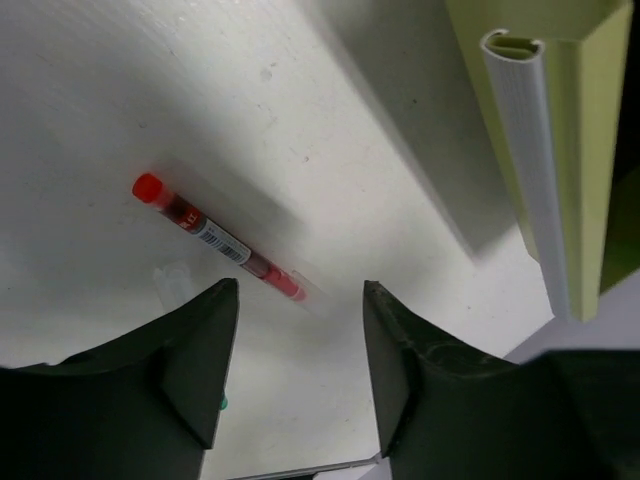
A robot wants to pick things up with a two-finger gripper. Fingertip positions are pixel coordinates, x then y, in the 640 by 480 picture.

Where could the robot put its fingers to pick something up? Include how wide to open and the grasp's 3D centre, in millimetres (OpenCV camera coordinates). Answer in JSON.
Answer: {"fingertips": [[216, 272], [268, 229]], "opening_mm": 32, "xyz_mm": [-32, 4, 181]}

